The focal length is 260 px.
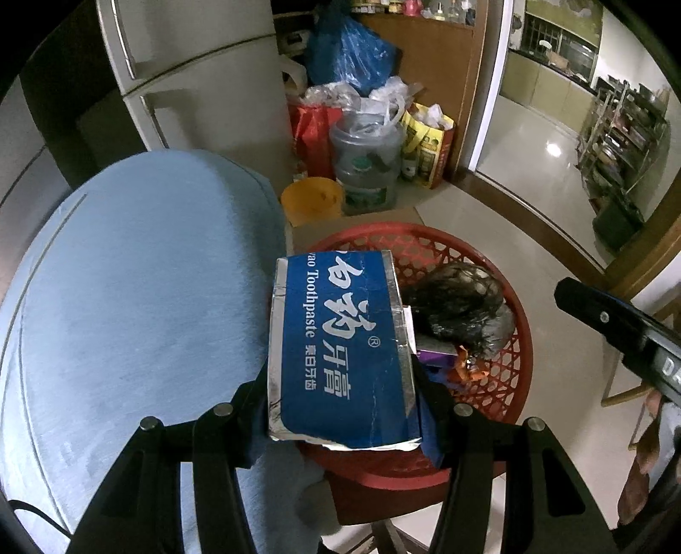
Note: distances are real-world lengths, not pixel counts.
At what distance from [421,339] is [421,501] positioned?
0.21m

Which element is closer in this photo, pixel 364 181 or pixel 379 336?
pixel 379 336

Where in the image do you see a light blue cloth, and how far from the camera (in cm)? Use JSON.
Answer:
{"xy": [127, 277], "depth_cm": 18.5}

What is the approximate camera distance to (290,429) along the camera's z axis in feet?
0.26

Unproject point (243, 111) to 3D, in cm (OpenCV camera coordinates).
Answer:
(-31.3, -58.9, 66.1)

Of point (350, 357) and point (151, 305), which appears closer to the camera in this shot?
point (350, 357)

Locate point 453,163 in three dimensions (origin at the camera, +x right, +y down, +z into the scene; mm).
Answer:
(539, -605, 1041)

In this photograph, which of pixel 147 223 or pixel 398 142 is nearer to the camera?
pixel 147 223

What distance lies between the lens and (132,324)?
0.529ft

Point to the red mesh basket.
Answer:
(516, 341)

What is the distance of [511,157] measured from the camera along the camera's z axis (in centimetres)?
131.7

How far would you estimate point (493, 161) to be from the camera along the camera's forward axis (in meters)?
1.27

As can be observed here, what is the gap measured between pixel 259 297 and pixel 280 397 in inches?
3.80

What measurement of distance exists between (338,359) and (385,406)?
0.080 feet

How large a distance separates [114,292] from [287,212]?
2.136ft

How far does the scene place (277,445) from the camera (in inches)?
5.11

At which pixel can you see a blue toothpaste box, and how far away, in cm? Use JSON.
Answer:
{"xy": [340, 345], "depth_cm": 9.8}

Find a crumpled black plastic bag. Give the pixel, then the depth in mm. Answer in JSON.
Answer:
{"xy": [460, 307], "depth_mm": 202}

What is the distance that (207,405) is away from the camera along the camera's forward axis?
0.434ft

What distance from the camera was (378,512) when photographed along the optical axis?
0.23 metres

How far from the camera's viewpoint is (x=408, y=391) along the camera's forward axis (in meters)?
0.09
